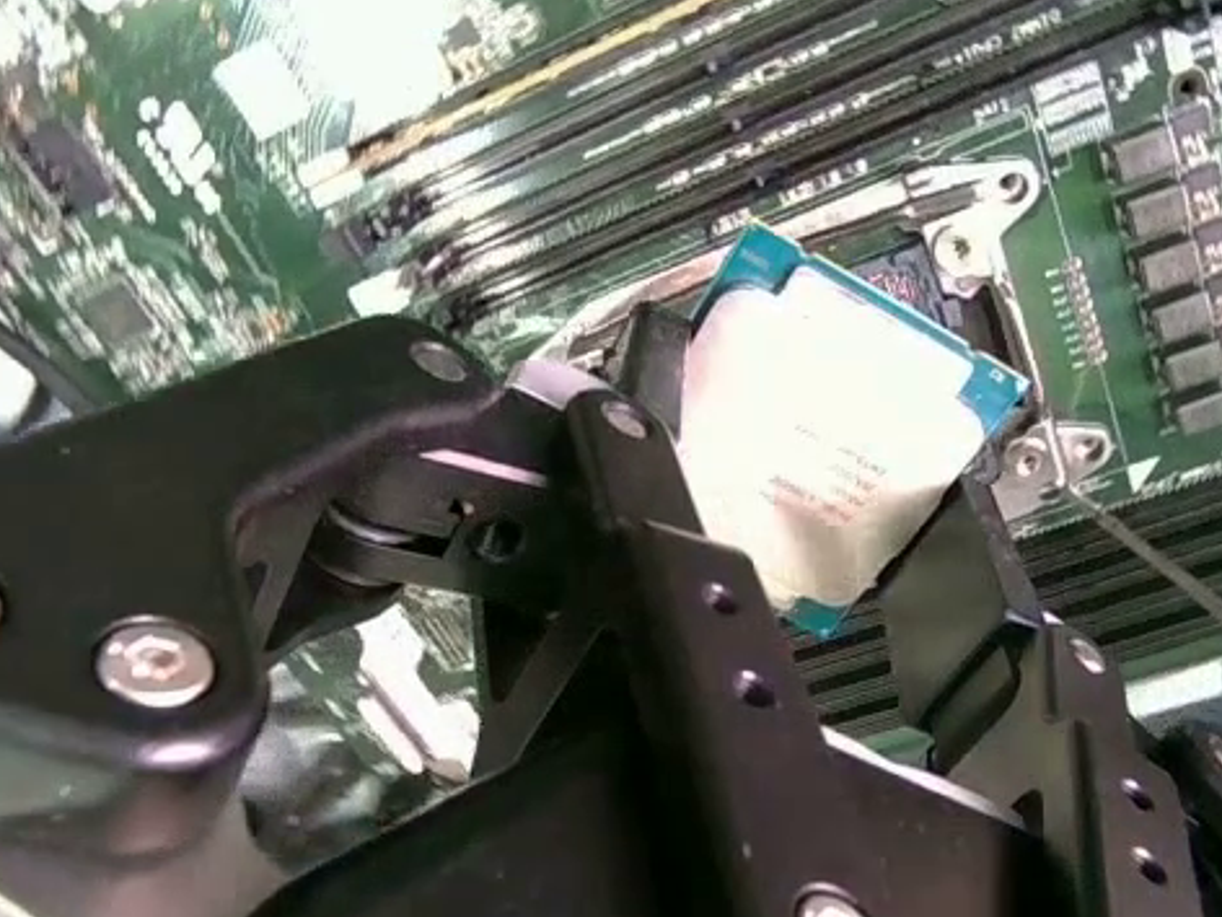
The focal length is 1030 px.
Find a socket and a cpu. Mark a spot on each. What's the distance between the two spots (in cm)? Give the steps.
Socket: at (990, 221), depth ≈ 18.3 cm
Cpu: at (840, 420), depth ≈ 14.2 cm
Offset in the image plane ≈ 5.0 cm
Depth offset = 18.3 − 14.2 = 4.1 cm
Total distance = √(offset in the image plane² + depth offset²) = √(5.0² + 4.1²) = 6.5 cm
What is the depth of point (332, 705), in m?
0.253
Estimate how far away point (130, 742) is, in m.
0.057
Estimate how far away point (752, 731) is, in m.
0.074
